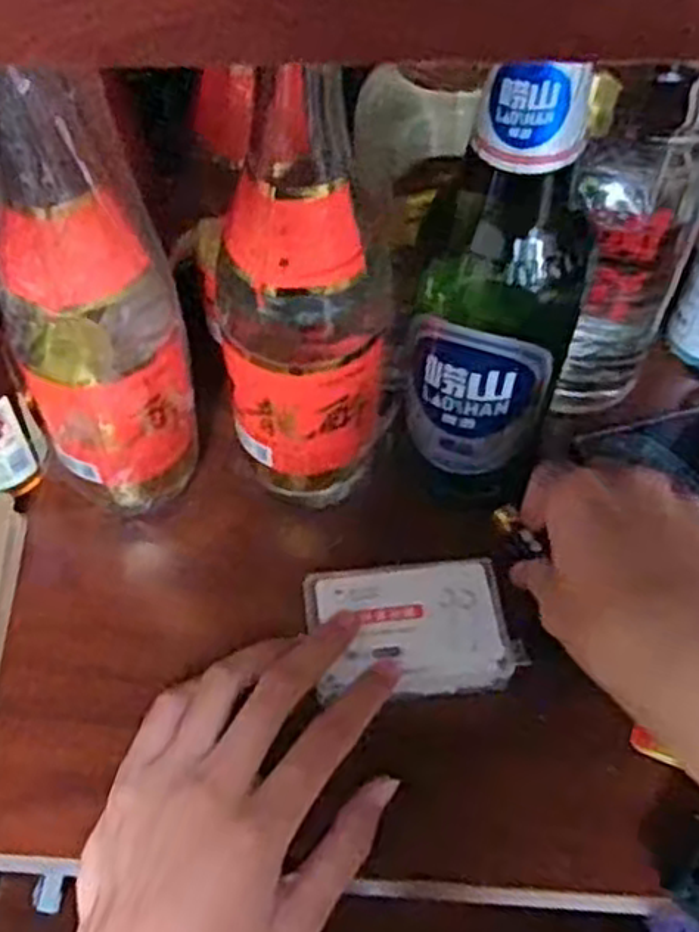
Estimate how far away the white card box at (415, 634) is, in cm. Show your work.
Edges: (320, 681), (527, 662)
Real span ≈ 9.1 cm
Span in pixels = √((527 - 320)² + (681 - 662)²) = 208 px
Focal length ≈ 950 px
Depth = focal length · real span / span in pixels = 950 · 9.1 / 208 = 41.6 cm
